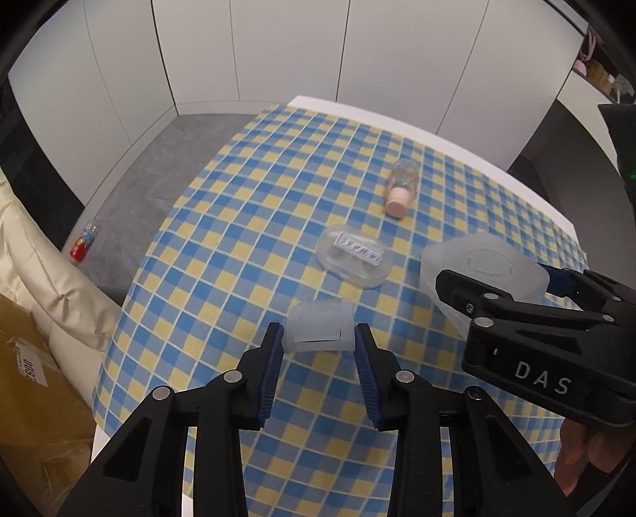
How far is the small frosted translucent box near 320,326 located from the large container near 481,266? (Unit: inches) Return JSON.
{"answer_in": 4.4}
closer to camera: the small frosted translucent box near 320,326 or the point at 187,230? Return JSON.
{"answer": "small frosted translucent box near 320,326"}
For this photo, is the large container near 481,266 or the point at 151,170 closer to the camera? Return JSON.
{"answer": "large container near 481,266"}
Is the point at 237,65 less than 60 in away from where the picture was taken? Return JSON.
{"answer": true}
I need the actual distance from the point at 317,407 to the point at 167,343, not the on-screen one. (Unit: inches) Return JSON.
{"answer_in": 4.5}
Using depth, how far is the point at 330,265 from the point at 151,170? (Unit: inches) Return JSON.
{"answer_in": 42.2}
